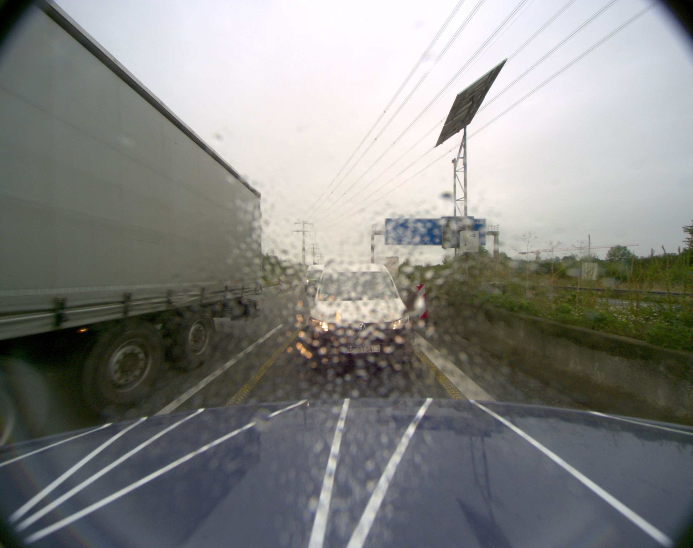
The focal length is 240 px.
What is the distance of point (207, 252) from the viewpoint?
14.4ft

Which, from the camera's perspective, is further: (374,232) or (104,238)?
(374,232)

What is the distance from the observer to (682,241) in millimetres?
26249

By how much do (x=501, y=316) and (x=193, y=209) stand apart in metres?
5.75

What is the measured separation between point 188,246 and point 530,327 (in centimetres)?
556

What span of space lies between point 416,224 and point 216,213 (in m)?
37.0

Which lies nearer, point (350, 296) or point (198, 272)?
point (198, 272)

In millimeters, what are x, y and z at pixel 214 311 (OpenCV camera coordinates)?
(-2599, 679, 4726)

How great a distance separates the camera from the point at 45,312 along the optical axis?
2047 millimetres

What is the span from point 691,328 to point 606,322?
2015 mm

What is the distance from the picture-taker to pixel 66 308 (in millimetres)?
2126

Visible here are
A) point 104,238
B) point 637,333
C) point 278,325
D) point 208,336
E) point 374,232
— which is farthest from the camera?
point 374,232

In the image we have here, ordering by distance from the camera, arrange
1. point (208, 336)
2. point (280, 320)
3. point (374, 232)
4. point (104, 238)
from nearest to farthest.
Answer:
point (104, 238)
point (208, 336)
point (280, 320)
point (374, 232)

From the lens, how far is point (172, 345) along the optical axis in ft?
12.0

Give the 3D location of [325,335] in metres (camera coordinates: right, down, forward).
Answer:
(-0.32, 0.84, 3.50)

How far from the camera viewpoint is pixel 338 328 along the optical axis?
3.58m

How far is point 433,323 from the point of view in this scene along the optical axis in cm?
731

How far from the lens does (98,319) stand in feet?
8.17

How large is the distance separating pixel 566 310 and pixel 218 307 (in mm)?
6326

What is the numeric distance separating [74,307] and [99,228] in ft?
2.74

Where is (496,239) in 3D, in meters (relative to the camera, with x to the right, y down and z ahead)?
(24.04, -6.03, 39.25)

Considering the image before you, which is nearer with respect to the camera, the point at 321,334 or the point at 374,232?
the point at 321,334

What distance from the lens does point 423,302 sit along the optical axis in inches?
278
